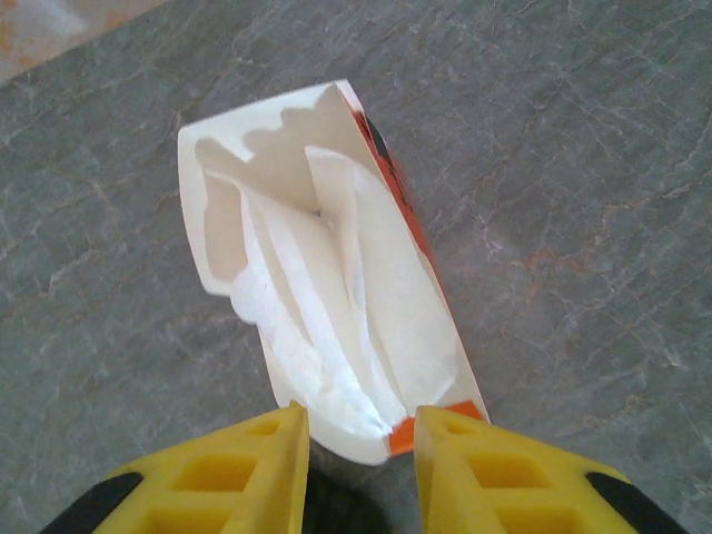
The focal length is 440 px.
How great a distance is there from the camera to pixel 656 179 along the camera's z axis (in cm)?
23.0

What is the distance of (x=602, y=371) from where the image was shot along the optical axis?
0.713 ft

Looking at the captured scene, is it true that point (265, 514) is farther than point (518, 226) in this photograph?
No

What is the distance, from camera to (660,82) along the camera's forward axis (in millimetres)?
239

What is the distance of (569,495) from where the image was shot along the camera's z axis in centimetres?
5.8

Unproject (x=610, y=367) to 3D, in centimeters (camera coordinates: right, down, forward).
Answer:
(12.6, 5.2, 21.7)

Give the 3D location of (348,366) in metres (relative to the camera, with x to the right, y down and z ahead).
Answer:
(-0.004, 0.034, 0.142)

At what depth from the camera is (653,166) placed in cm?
23.2

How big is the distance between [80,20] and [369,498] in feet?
1.16

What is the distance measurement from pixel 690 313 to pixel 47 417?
0.36 meters

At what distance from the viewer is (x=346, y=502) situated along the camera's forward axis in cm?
22.0

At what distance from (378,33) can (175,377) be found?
9.42 inches

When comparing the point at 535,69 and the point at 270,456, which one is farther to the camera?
the point at 535,69

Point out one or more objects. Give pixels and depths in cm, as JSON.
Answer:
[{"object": "open filter box", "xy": [223, 223], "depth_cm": 12.8}, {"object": "white coffee filters", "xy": [323, 300], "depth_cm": 13.4}]

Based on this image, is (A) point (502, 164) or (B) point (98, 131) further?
(B) point (98, 131)

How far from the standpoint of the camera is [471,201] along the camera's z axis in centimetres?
24.2

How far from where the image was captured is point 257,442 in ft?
0.24

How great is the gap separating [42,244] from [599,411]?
1.105 ft
